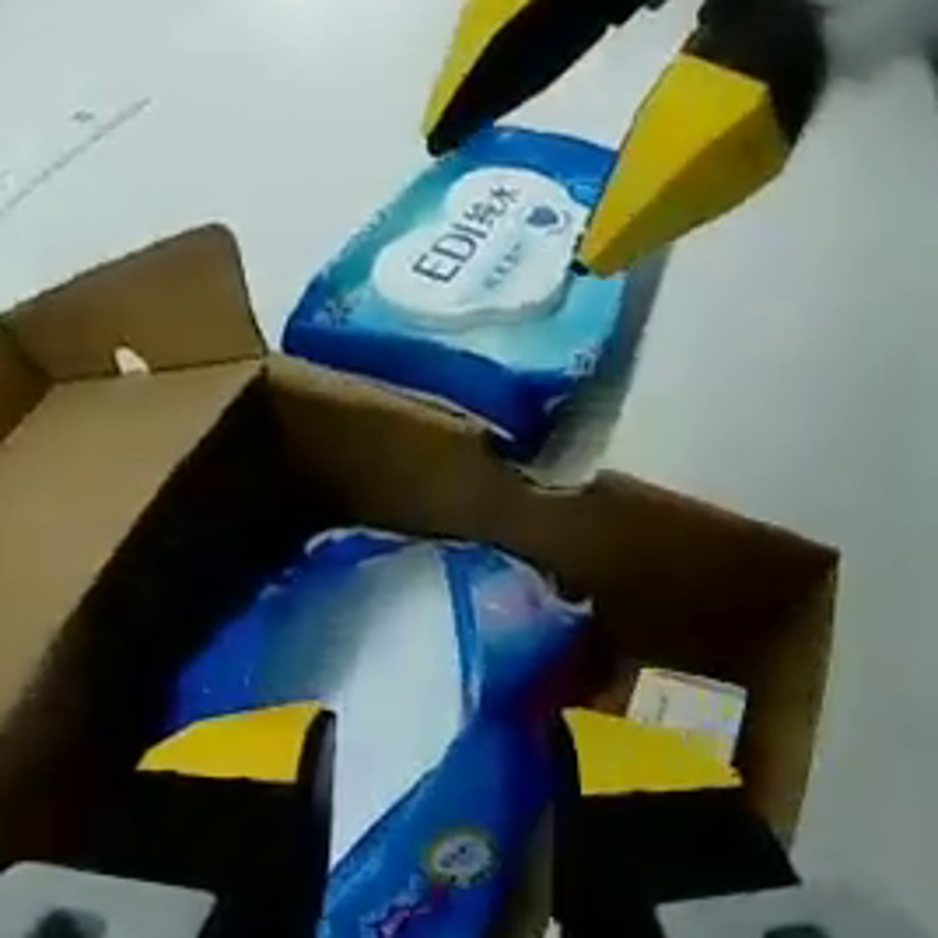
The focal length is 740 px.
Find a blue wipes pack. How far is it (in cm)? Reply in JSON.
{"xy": [453, 302], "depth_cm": 27.7}
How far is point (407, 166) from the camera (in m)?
0.411
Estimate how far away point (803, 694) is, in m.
0.135
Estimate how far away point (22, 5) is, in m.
0.715
